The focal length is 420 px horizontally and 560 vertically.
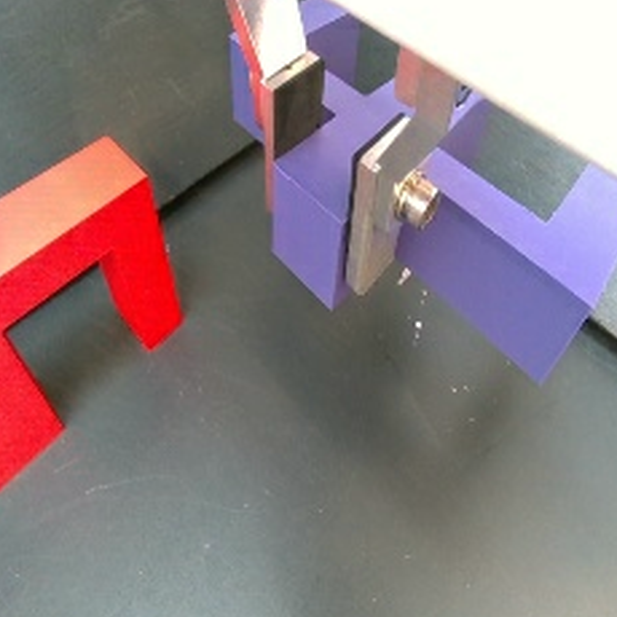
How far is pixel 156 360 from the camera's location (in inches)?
7.76

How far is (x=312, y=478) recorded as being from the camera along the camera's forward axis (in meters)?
0.17

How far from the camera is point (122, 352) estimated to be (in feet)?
0.65

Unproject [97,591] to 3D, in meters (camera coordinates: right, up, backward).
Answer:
(-0.076, -0.076, -0.148)

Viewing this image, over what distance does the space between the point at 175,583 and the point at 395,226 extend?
0.12m

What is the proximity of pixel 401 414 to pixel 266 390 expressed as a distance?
0.06 meters

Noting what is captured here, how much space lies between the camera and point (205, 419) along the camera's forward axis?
18.3 centimetres

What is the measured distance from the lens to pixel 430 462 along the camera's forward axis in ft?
0.58

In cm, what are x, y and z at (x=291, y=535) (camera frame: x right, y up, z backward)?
(-0.7, -6.5, -16.0)

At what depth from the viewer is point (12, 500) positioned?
163 millimetres

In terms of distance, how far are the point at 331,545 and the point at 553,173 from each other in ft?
0.58

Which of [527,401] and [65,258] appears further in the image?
[527,401]

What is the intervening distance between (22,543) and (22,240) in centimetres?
8.6

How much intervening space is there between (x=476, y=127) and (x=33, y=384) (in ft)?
0.67

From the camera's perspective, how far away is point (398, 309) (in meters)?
0.22

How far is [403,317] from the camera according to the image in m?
0.21

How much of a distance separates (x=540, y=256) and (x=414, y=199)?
4.6 centimetres

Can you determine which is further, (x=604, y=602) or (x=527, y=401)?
(x=527, y=401)

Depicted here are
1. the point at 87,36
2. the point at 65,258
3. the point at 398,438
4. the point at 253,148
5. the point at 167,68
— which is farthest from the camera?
the point at 253,148

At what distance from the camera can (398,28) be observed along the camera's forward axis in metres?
0.08

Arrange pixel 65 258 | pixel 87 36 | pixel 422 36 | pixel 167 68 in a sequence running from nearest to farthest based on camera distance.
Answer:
pixel 422 36 → pixel 65 258 → pixel 87 36 → pixel 167 68

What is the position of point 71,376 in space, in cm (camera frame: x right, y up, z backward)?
(-11.0, -2.4, -19.1)
